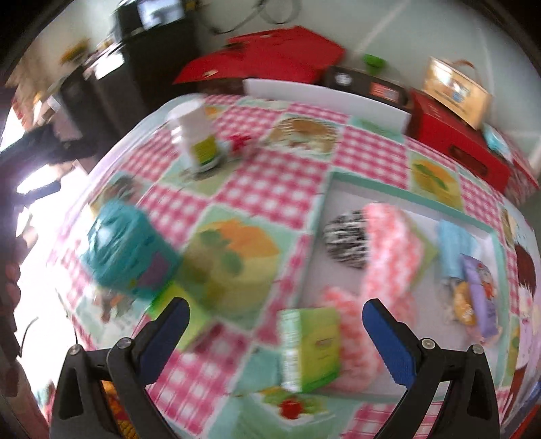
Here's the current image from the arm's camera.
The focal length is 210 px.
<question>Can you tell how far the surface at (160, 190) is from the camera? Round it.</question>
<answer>28 cm</answer>
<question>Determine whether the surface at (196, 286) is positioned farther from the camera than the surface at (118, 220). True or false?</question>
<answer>true</answer>
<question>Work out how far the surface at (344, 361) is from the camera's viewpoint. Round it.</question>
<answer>15 cm</answer>
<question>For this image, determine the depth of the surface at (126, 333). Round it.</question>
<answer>18 cm</answer>
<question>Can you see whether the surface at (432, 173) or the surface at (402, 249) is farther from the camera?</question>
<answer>the surface at (432, 173)</answer>
